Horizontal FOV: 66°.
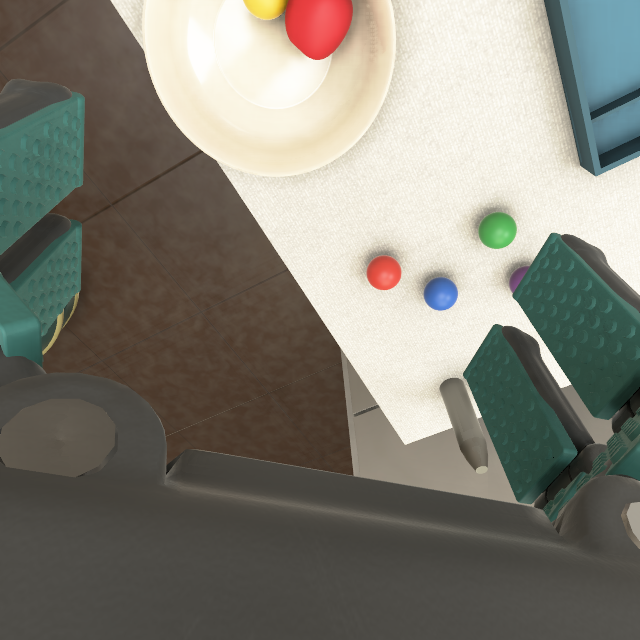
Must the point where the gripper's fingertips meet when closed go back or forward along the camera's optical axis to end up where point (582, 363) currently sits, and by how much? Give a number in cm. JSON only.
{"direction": "back", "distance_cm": 2.3}

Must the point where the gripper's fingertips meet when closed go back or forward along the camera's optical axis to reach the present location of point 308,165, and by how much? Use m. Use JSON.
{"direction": "forward", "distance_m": 0.253}

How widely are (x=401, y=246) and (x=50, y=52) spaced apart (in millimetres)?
1070

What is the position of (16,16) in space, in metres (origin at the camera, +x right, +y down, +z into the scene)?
(-0.657, -0.657, 1.064)

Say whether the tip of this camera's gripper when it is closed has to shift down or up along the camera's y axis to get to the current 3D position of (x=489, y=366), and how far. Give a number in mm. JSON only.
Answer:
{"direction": "down", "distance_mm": 29}

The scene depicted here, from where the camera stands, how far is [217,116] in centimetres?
38.6

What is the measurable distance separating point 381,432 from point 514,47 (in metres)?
0.892

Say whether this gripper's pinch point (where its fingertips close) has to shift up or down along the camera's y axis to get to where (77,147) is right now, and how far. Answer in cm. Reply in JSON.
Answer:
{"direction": "up", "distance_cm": 2.1}

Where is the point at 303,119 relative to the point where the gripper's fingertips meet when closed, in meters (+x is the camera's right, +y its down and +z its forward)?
(-0.011, -0.145, 0.267)

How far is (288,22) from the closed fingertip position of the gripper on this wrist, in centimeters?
28.0

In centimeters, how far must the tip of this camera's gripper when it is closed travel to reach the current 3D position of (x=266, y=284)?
136.2

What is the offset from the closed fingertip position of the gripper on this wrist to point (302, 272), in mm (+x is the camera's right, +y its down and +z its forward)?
(-15, -32, 364)

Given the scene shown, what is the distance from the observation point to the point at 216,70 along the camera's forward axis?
1.234 ft

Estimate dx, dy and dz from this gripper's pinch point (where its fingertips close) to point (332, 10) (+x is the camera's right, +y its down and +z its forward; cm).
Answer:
(1.1, -18.6, 19.2)

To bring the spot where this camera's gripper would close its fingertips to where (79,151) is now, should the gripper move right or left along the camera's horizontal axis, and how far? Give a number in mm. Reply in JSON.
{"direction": "left", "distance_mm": 50}

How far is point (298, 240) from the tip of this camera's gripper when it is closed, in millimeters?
349

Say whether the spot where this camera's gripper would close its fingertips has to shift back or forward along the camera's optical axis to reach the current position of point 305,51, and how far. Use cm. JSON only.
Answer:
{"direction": "forward", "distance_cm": 21.3}

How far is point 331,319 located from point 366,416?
0.719 metres

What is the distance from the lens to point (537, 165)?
436mm

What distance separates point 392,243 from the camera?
1.562 ft
